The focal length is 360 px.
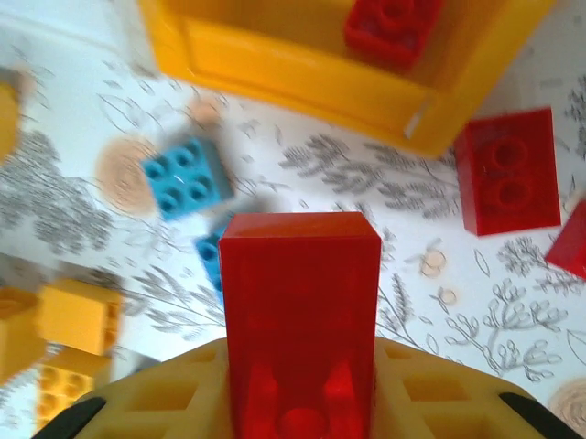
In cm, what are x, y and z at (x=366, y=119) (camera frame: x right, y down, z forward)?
(2.7, -3.8, 13.4)

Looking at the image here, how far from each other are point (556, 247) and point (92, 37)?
0.249 m

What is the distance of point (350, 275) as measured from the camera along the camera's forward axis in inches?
2.77

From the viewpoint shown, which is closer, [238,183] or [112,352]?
[238,183]

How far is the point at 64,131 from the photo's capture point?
19.2 cm

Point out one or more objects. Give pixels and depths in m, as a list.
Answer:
- red brick (389, 23): 0.138 m
- red lego (300, 311): 0.072 m
- orange container (302, 69): 0.127 m

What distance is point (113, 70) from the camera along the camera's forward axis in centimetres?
18.3

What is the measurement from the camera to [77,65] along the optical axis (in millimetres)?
186

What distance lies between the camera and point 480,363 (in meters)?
0.177

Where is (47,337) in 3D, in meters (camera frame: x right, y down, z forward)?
(-0.137, 0.065, 0.194)

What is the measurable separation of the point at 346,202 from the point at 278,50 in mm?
78

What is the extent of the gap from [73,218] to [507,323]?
235 mm

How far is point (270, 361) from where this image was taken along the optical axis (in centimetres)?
7.5

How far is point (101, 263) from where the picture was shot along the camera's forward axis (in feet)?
0.658

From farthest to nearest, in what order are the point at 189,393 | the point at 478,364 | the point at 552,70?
1. the point at 478,364
2. the point at 552,70
3. the point at 189,393

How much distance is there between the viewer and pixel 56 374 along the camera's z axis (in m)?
0.193

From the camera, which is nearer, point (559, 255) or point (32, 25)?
point (559, 255)

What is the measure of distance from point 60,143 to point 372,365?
0.201m
